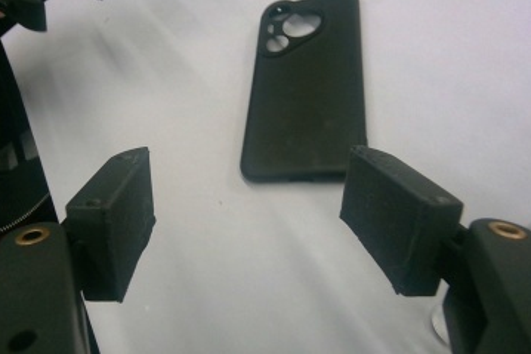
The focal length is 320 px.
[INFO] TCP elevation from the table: 8.3 cm
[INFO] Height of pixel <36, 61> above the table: 0.0 cm
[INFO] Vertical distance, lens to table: 18.2 cm
